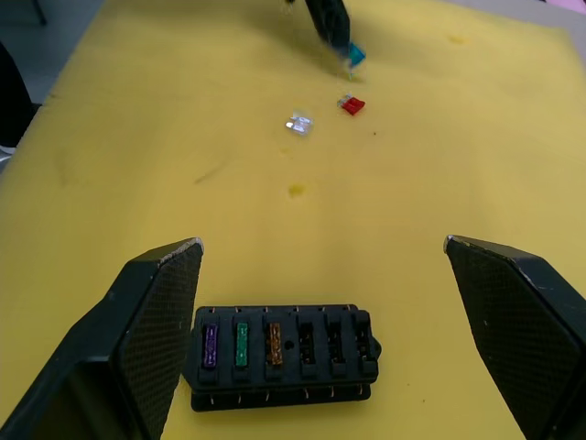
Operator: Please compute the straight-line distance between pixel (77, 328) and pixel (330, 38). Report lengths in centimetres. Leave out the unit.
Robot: 31.6
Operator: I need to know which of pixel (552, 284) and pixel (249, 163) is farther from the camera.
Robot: pixel (249, 163)
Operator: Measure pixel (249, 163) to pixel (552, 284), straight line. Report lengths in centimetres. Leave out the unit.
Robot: 20.6
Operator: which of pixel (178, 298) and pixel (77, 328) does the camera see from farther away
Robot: pixel (178, 298)
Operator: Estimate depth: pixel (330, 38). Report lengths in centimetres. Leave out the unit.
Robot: 31.4
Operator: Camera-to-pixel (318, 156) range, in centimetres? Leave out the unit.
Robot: 26.8
